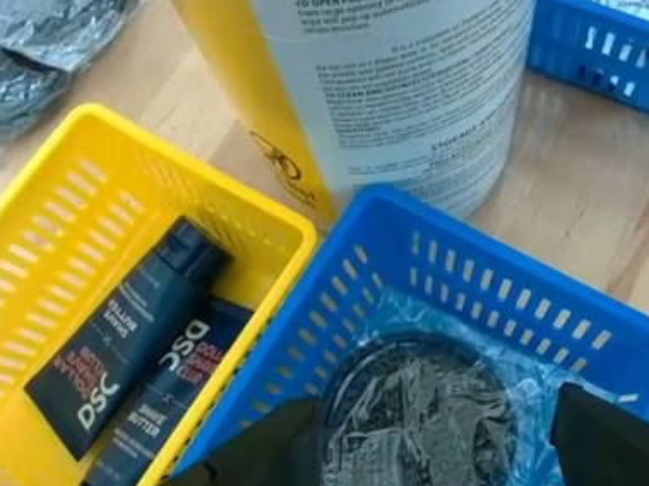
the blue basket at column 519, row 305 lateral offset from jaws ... right 3.6 cm
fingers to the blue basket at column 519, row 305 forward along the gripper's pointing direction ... 8.2 cm
